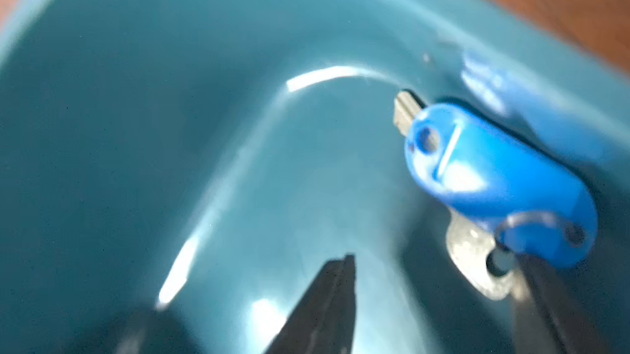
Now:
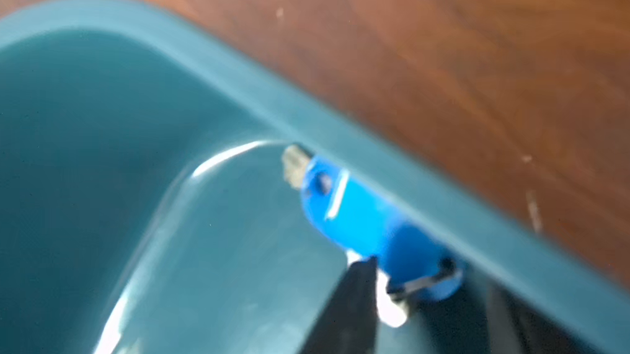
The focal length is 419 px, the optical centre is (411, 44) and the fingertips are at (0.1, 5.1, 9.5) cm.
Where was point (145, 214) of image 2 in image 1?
[228, 132]
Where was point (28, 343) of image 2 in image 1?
[126, 237]
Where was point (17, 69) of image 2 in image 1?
out of view
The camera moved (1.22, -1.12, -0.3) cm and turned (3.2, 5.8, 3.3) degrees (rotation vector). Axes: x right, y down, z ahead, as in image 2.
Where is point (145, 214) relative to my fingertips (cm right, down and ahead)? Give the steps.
Same point in image 1: (228, 132)
Lens distortion: small, but non-square pixels can throw off triangulation
Estimated depth ≈ 12.2 cm
Right of the camera ≈ -7.8 cm
Down from the camera ≈ 4.7 cm
From the fingertips = (right, down, depth) - fingertips = (-7.8, 4.7, 12.2) - (0.1, 5.1, 9.5) = (-7.9, -0.4, 2.7) cm
Between the fingers? no
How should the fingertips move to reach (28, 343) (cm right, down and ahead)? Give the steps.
Same point in image 1: (126, 237)
Lens distortion: small, but non-square pixels can throw off triangulation
Estimated depth ≈ 10.4 cm
Right of the camera ≈ -9.6 cm
Down from the camera ≈ 6.9 cm
From the fingertips = (right, down, depth) - fingertips = (-9.6, 6.9, 10.4) - (0.1, 5.1, 9.5) = (-9.7, 1.8, 0.9) cm
Between the fingers? no
